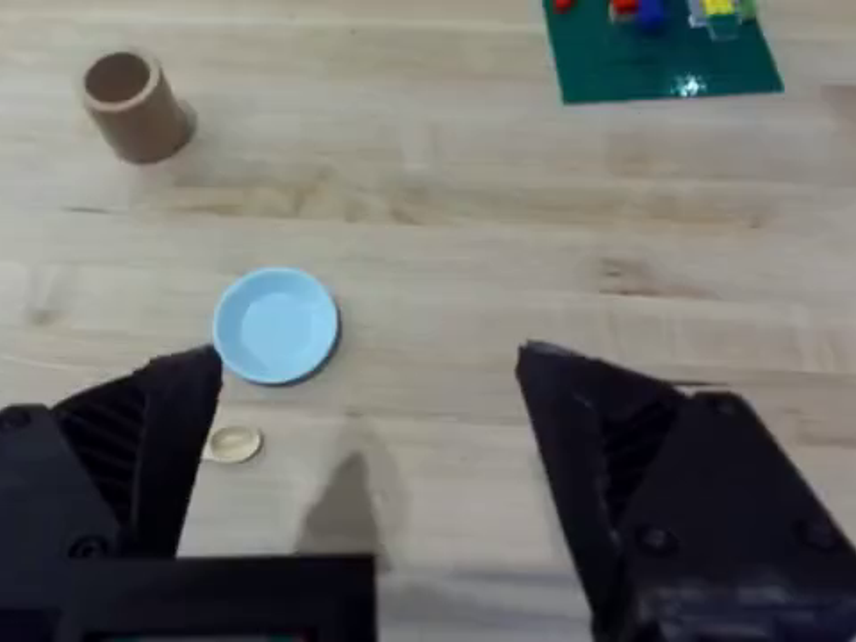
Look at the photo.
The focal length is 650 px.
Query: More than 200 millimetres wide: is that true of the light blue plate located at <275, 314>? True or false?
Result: False.
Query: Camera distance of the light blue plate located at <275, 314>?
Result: Around 419 millimetres.
